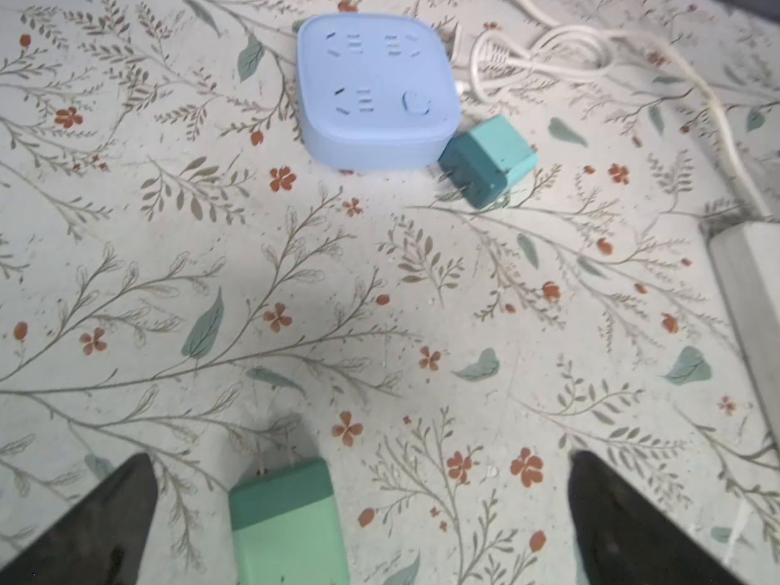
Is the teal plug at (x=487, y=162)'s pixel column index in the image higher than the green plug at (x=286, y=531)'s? Yes
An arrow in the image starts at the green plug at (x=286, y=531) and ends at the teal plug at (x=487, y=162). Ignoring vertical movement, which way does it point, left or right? Right
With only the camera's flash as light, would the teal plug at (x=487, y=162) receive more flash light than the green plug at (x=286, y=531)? No
